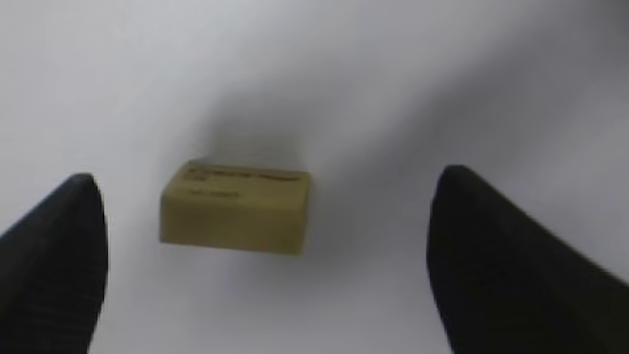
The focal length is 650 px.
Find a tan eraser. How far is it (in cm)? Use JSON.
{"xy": [218, 208], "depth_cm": 14.2}
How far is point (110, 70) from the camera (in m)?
0.157
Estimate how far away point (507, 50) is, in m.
0.143
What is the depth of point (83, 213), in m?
0.107
